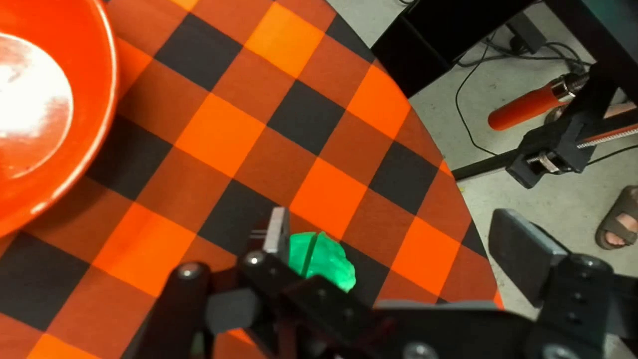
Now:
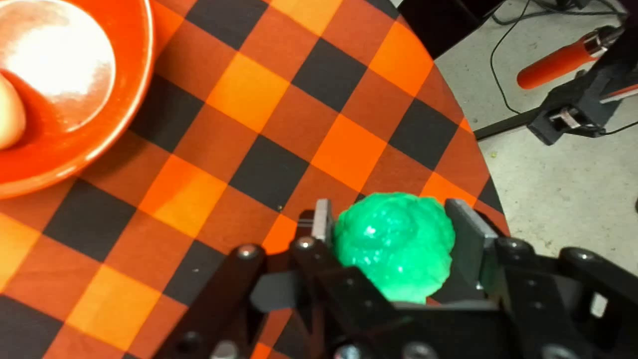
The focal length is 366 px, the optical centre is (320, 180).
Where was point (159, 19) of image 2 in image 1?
[124, 57]
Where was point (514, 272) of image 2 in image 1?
on the gripper
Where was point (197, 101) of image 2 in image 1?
[164, 144]
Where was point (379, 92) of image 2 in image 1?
[357, 135]
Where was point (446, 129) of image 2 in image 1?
[426, 172]
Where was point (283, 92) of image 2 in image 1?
[259, 134]
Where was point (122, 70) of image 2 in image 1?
[81, 111]
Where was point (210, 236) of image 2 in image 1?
hidden
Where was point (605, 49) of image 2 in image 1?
[572, 94]
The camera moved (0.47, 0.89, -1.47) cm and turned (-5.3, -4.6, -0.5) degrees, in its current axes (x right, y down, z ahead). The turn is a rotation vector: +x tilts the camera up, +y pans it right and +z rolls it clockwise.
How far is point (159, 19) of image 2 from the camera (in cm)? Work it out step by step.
Match in image 1: (124, 57)
Lens distortion: small
Corrected for the turn = (124, 57) rotated by (5.3, 4.6, 0.5) degrees = (155, 22)
Parallax in x = 155 - 159 = -4 px, too small to triangulate
Depth ~ 24.3 cm
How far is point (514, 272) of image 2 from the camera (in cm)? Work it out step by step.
Match in image 1: it moves with the camera, so can't triangulate
Depth ~ 10.2 cm
